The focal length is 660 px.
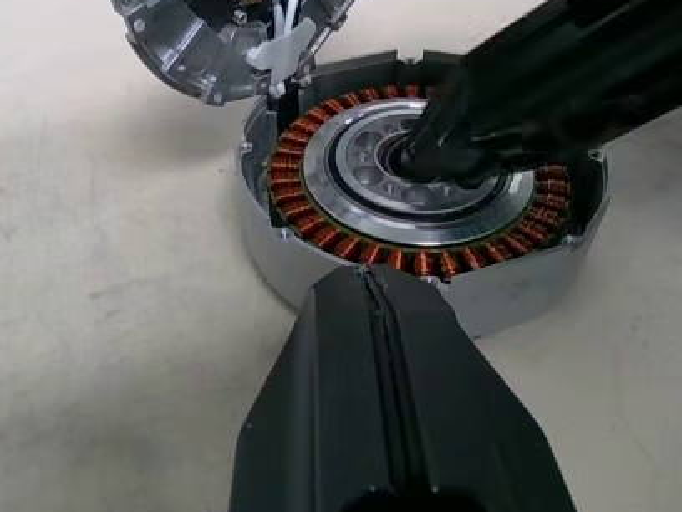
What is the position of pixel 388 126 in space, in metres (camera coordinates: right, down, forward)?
(0.013, -0.036, 0.181)

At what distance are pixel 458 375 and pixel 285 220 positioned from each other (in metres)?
0.09

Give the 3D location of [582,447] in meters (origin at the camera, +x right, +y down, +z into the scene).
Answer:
(0.050, 0.040, 0.140)

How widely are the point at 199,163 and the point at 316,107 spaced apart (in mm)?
42

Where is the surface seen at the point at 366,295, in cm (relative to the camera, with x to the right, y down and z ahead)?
(0.3, 0.5, 8.5)

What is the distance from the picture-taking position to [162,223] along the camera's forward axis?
187 mm

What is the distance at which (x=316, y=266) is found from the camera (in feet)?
0.49

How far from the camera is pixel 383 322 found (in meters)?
0.08

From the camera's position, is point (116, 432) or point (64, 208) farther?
point (64, 208)

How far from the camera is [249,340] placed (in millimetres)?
159

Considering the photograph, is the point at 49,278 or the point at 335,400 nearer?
the point at 335,400

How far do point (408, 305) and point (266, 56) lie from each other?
11.1 cm

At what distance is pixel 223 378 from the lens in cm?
15.2

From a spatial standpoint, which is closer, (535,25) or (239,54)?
(535,25)

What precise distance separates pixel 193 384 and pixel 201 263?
0.125ft

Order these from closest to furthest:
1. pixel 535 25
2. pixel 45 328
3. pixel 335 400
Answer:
1. pixel 335 400
2. pixel 535 25
3. pixel 45 328

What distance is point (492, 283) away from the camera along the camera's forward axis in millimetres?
145

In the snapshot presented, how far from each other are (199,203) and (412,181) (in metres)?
0.07

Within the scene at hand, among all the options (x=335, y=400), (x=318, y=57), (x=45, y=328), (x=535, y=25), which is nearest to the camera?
(x=335, y=400)

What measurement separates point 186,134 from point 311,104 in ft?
0.16

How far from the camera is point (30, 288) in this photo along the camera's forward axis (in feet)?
0.56

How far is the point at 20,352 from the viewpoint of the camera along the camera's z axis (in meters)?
0.15

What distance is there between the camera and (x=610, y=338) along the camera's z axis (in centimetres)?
16.0
